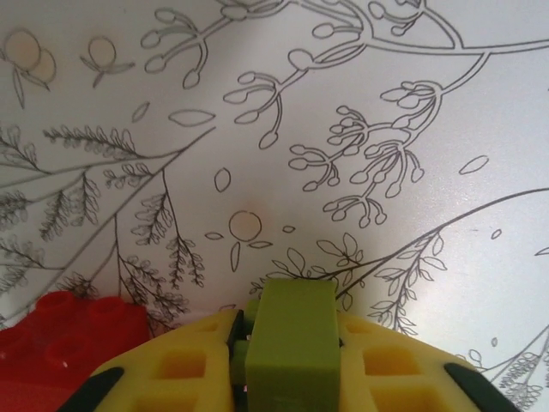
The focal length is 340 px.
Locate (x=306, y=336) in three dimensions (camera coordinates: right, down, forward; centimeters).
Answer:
(0.6, 2.9, 7.3)

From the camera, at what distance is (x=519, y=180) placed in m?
0.079

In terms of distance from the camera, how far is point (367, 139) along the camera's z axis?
8.0 cm

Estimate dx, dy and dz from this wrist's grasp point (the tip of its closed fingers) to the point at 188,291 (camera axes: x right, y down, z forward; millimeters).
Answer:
(-28, -9, 6)

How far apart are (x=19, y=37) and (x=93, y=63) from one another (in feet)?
0.061

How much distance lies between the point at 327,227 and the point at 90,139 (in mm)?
66

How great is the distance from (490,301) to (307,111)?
0.072 metres

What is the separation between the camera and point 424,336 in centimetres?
9.7

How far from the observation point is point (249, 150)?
84 millimetres

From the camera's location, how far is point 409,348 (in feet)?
0.226

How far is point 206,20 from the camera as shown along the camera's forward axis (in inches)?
2.94

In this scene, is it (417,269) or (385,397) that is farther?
(417,269)

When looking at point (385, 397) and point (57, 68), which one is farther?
point (57, 68)

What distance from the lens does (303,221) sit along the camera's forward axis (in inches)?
3.49

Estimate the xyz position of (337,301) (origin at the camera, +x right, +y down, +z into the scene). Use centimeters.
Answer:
(1.7, 2.7, 9.6)

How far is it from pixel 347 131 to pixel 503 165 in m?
0.038

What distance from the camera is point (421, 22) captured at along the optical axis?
71 mm

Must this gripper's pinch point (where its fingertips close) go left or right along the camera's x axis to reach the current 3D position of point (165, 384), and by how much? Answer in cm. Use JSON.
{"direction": "left", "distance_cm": 2.1}

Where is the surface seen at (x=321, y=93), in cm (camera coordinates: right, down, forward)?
(1.0, -2.6, 7.8)

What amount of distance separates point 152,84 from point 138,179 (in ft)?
0.082

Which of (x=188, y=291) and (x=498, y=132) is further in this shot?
(x=188, y=291)

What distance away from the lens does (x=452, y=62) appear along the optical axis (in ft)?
0.238

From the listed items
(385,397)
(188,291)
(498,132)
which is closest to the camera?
(385,397)

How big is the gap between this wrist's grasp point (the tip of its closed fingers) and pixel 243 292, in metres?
0.016

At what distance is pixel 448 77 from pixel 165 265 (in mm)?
87

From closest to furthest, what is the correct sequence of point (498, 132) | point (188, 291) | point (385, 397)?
point (385, 397), point (498, 132), point (188, 291)
